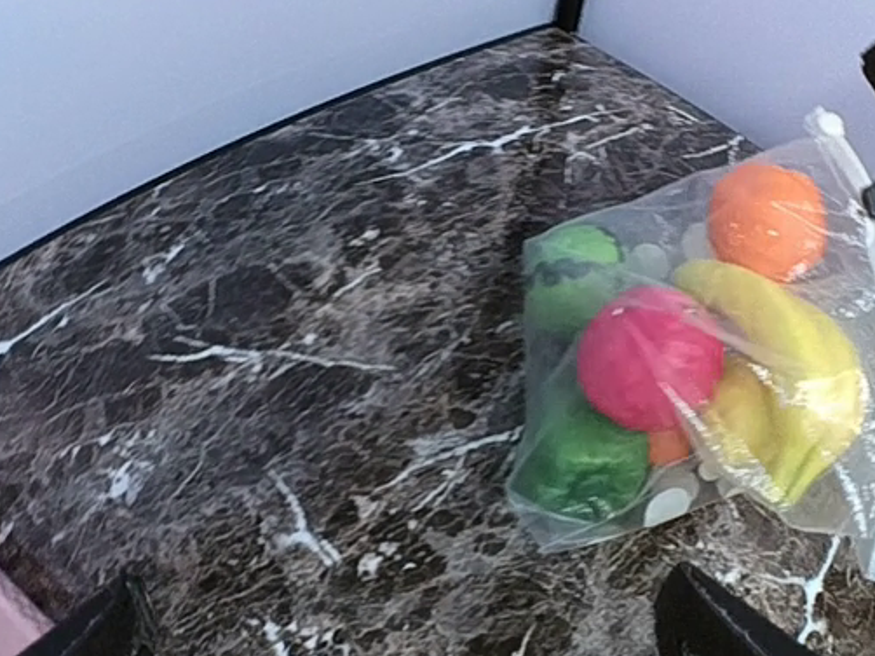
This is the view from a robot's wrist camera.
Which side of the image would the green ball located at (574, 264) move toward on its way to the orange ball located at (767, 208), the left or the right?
right

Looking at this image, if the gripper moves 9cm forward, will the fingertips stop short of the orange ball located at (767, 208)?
yes

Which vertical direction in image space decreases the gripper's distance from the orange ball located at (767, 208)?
up

